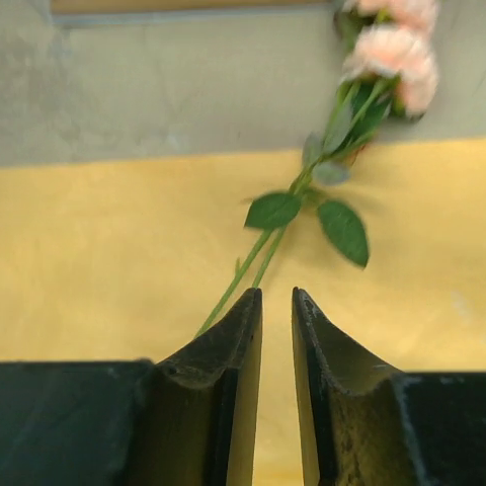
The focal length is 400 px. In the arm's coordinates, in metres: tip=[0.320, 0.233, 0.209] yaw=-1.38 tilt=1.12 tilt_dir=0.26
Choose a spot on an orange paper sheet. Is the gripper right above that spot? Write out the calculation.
Orange paper sheet: at (102, 260)
Where the gripper would land: (308, 322)
Gap right in the image ≈ -0.179 m
Gap up in the image ≈ 0.054 m
Image right, in the arm's axes = (cos(yaw), sin(yaw)) = (cos(-1.38), sin(-1.38)) = (0.190, -0.982)
Image up, in the arm's axes = (-sin(yaw), cos(yaw)) = (0.982, 0.190)
Move = gap right * image right + gap up * image up = -0.179 * (0.190, -0.982) + 0.054 * (0.982, 0.190) = (0.019, 0.186) m
New position = tip + move = (0.320, 0.233) + (0.019, 0.186) = (0.339, 0.419) m
Length of the move = sqrt(0.019^2 + 0.186^2) = 0.187 m
Lined up (within 0.02 m)? 0.187 >= 0.02, so no
